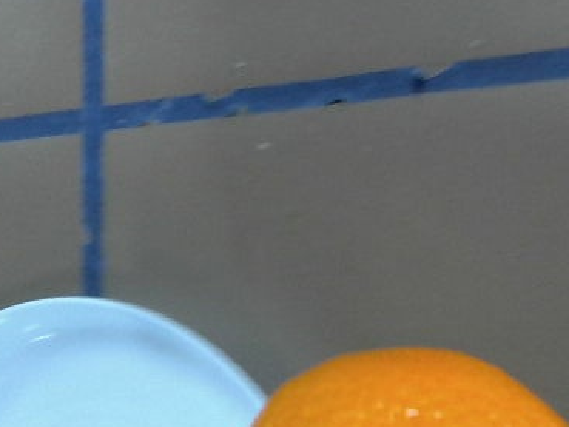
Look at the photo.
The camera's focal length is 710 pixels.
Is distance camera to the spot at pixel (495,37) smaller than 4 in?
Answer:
Nope.
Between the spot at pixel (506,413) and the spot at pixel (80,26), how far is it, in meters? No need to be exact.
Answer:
~0.22 m.
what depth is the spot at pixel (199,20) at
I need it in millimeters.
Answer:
~268 mm.
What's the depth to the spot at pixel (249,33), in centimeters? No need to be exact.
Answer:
~26 cm.
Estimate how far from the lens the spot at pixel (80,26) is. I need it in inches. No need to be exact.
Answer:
~11 in.
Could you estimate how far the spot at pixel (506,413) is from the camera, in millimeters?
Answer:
~140 mm.
